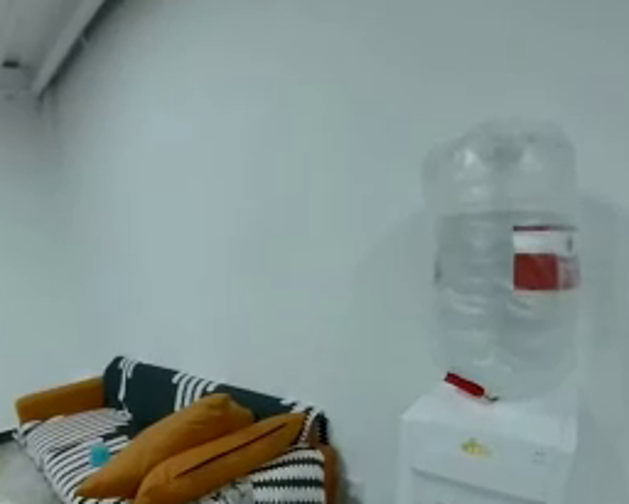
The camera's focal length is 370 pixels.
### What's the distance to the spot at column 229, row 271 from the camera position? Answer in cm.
134.9 centimeters

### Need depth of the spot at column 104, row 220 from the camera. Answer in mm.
1964 millimeters

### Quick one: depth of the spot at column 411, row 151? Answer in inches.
37.6 inches

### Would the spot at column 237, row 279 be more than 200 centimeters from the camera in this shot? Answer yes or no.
no

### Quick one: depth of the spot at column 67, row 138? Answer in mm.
2312 millimeters

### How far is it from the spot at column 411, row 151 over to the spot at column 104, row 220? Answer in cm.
174.7 centimeters

